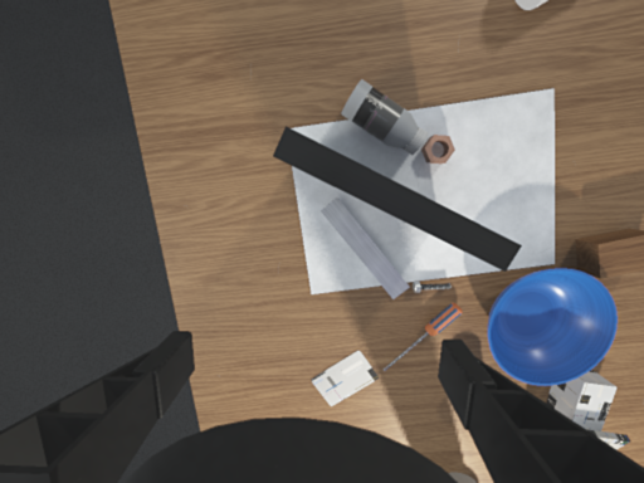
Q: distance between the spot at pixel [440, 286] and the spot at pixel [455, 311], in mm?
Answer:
39 mm
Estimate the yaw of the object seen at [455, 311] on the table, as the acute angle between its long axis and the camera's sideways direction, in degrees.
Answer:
45 deg
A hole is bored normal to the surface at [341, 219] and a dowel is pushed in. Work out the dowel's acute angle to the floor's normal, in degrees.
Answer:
0 deg
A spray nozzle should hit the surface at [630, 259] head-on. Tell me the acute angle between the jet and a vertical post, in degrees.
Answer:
0 deg
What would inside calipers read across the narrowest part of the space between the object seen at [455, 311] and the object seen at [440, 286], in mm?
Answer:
21 mm
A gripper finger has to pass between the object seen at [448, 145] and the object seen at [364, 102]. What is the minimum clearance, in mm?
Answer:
8 mm
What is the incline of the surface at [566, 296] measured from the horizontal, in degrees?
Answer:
40 deg
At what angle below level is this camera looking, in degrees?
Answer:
79 deg
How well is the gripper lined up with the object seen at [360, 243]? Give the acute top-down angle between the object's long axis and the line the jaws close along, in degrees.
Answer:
49 deg
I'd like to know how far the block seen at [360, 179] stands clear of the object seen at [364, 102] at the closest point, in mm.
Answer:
48 mm
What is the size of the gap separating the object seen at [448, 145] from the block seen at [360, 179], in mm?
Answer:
55 mm
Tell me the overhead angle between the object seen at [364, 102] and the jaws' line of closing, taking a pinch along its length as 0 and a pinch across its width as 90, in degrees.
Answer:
32 deg
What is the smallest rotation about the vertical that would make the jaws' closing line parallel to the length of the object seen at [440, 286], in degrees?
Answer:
4 deg
